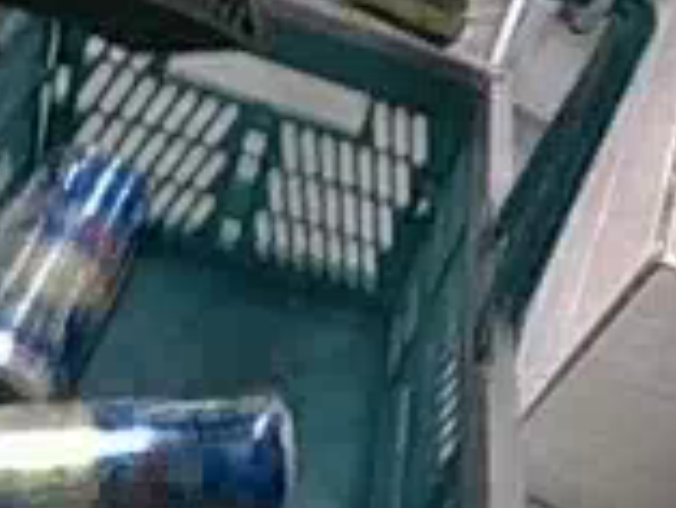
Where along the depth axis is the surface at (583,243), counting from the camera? About 1.623 m
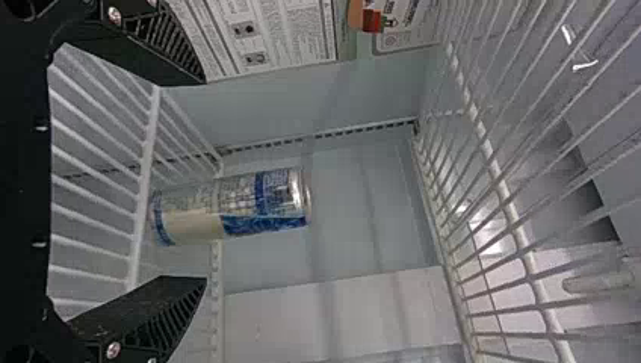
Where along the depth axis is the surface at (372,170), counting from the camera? About 0.461 m
